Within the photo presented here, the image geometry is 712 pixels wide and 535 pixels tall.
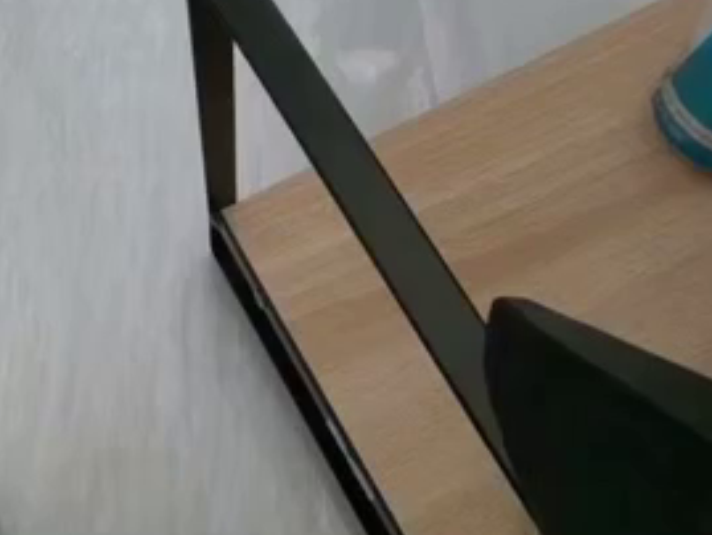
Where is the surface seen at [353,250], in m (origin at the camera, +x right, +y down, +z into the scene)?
(-0.002, -0.006, 0.292)

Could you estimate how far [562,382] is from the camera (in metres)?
0.10

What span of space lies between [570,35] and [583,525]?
1.073 ft

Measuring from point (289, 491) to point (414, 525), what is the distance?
0.06 metres

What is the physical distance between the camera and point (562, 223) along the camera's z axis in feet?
1.00

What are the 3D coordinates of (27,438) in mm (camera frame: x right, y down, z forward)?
(-119, 63, 304)

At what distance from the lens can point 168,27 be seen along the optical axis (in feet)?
1.22

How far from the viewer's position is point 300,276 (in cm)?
29.0

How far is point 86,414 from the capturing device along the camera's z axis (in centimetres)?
31.0

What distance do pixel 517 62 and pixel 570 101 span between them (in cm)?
6.9

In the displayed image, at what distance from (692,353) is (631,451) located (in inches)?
8.53

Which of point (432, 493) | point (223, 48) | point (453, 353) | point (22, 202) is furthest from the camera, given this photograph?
point (22, 202)

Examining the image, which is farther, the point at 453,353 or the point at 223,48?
the point at 223,48

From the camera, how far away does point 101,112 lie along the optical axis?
0.35 meters

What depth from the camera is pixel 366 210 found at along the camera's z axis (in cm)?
15.9

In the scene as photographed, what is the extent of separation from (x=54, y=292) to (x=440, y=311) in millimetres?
214

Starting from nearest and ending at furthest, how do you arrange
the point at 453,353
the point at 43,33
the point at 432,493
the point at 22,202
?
the point at 453,353 → the point at 432,493 → the point at 22,202 → the point at 43,33

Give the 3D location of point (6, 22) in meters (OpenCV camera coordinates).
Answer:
(-0.156, -0.110, 0.362)

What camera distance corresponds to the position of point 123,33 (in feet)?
1.21

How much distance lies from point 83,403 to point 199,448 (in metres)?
0.05

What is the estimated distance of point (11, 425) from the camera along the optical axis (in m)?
0.30

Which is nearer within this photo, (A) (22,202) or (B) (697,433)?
(B) (697,433)

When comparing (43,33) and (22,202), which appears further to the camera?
(43,33)
